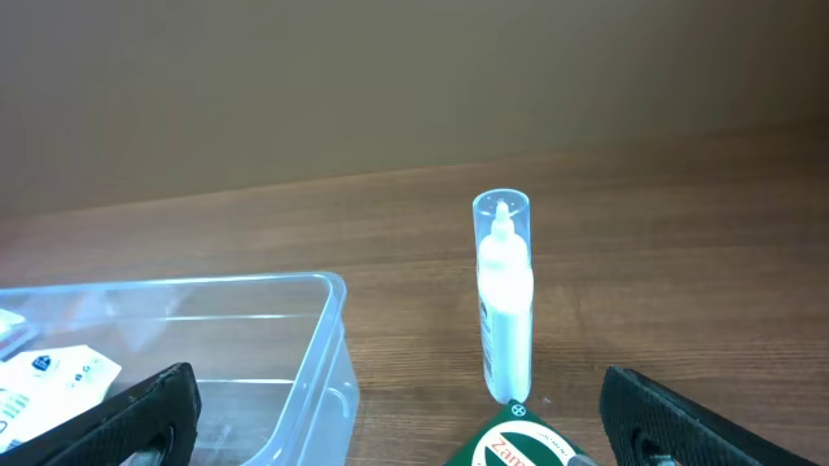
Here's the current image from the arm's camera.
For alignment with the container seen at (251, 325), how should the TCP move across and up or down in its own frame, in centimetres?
11.3 centimetres to the left, 11.3 centimetres down
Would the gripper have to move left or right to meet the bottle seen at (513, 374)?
right
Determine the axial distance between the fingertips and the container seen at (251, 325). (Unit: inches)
6.7 inches
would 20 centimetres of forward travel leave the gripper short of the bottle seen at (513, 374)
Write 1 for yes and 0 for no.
0
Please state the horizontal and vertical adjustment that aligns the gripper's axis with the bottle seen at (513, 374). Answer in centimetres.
6.1 centimetres to the right, 11.1 centimetres down
